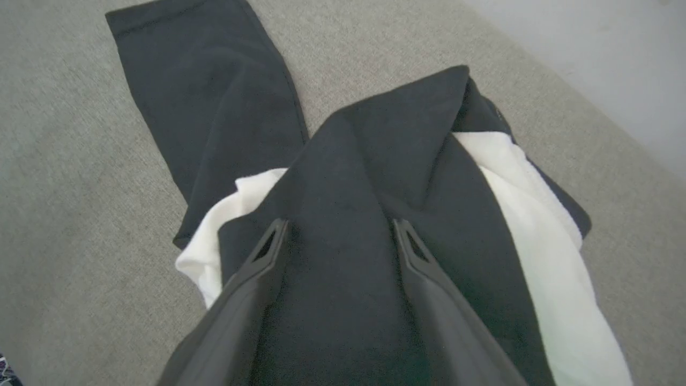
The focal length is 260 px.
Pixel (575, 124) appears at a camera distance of 22.2 cm.
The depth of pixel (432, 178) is 12.4 cm.
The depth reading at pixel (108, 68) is 18.9 cm.
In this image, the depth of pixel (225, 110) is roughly 16.9 cm.
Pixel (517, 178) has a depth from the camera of 13.0 cm.
